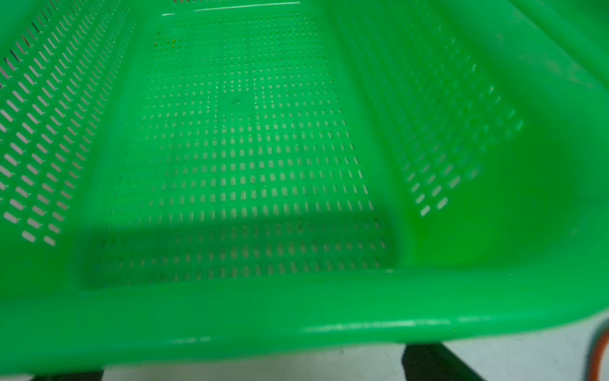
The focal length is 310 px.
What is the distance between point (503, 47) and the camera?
5.57 inches

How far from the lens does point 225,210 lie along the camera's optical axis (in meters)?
0.19

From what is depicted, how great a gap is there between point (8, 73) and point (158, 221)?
0.11m

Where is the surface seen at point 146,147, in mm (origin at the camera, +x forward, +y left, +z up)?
(210, 118, 30)

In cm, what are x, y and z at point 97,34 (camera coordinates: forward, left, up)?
(22.2, 17.0, 12.1)

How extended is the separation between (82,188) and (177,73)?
13.4 centimetres

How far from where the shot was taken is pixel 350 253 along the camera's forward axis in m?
0.18

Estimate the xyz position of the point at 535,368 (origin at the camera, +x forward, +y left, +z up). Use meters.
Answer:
(0.165, -0.103, -0.075)

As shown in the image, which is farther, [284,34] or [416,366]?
[284,34]

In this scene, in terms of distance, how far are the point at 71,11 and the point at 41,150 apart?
0.357ft

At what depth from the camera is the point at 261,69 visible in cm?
27.3

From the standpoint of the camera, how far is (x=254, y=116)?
0.781 ft

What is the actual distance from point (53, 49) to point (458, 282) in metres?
0.24

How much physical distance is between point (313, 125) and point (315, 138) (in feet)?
0.04

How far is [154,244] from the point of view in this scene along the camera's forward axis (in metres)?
0.17

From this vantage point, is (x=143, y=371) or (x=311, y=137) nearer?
(x=143, y=371)

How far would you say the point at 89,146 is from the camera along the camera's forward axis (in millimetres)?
190

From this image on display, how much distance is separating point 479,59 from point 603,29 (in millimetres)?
281

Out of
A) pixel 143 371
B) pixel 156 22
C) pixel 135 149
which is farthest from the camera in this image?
pixel 156 22

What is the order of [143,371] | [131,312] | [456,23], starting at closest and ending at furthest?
1. [131,312]
2. [143,371]
3. [456,23]

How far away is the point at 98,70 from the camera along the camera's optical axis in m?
0.22

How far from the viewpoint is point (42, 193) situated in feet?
0.49
